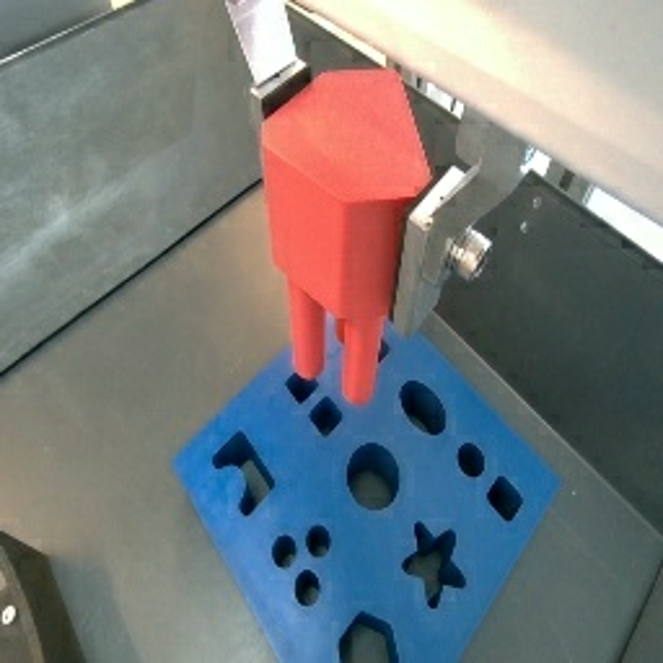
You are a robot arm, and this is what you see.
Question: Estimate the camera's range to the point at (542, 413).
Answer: 16 in

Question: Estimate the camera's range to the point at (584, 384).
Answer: 14 in

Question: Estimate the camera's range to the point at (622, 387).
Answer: 13 in

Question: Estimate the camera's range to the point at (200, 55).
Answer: 20 in

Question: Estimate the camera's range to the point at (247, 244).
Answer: 20 in

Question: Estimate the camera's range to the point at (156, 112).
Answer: 19 in

